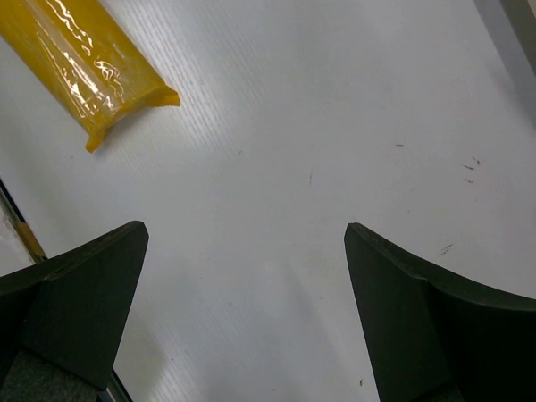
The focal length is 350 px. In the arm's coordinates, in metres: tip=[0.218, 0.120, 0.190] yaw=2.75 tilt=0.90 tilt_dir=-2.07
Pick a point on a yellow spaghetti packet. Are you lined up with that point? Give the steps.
Yellow spaghetti packet: at (48, 15)
Going straight down, the gripper lands at: (226, 210)
Error right in the picture ≈ -0.146 m
Error up in the picture ≈ 0.160 m
Picture right, in the arm's axes = (cos(yaw), sin(yaw)) = (cos(2.75), sin(2.75)) = (-0.924, 0.382)
Picture up, in the arm's axes = (-sin(yaw), cos(yaw)) = (-0.382, -0.924)
Move = error right · picture right + error up · picture up = -0.146 · (-0.924, 0.382) + 0.160 · (-0.382, -0.924) = (0.074, -0.204) m
Target = tip + move = (0.218, 0.120) + (0.074, -0.204) = (0.292, -0.084) m
Length of the move = √(0.074² + (-0.204)²) = 0.217 m
Lined up (within 0.02 m)? 0.217 ≥ 0.02, so no
